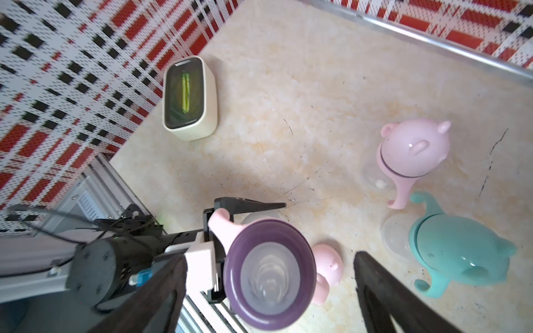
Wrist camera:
(1) What is the Euclidean distance from the gripper fingertips to the nipple at 269,274? [cm]
Solution: roughly 2.8 centimeters
(2) find the forward offset of the teal bottle at 459,253 from the fingertips along the approach axis
[cm]
Solution: Still 7.1 centimeters.
(3) Tell me whether the teal bottle at 459,253 is left or right of the end effector.
Solution: Right, I think.
